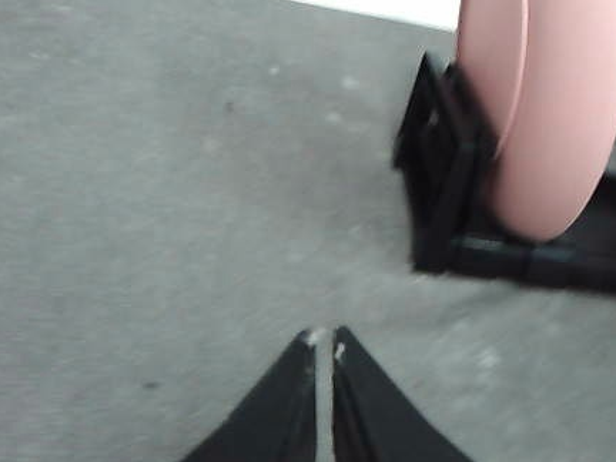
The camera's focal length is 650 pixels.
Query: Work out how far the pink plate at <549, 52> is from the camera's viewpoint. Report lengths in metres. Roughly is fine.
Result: 0.26
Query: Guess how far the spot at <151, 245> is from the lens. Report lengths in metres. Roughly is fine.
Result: 0.33
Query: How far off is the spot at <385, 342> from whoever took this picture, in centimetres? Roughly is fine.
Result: 30
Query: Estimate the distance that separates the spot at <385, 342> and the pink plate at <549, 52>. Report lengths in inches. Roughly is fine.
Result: 6
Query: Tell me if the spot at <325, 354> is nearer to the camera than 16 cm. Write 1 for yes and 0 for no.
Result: 0
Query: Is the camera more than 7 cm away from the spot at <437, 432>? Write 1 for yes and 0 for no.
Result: 1
